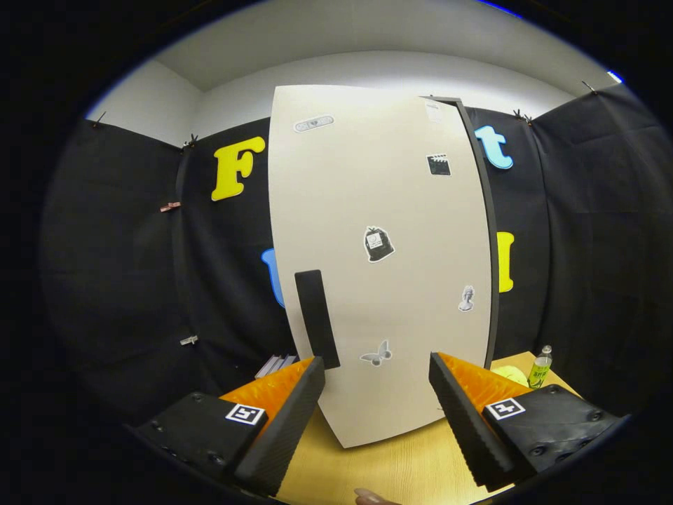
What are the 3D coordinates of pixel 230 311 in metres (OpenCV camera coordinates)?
(-0.428, 0.259, 0.821)

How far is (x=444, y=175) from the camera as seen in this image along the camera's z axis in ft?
1.06

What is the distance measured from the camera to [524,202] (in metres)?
0.79

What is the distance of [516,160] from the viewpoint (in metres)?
0.78

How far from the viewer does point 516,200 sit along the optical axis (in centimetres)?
79.8

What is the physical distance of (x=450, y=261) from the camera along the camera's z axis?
0.32 metres

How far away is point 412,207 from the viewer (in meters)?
0.31

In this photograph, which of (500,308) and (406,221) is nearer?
(406,221)

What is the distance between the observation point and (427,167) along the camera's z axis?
317 mm

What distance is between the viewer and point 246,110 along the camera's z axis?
35.49 inches

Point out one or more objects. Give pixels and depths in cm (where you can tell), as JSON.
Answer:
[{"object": "small green bottle", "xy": [540, 367], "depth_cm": 40.4}, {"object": "dark vertical handle", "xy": [317, 319]}, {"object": "tall cream shoe cabinet", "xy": [379, 210], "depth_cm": 30.0}, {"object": "wooden table", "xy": [376, 470]}]

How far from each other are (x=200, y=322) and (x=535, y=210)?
1.65 meters

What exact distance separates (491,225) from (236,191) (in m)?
0.85

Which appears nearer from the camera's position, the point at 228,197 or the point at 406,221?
the point at 406,221

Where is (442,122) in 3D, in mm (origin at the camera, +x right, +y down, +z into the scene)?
(182, -282, 328)

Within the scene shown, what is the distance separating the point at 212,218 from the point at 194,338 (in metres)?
0.60

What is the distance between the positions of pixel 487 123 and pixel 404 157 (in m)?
0.99
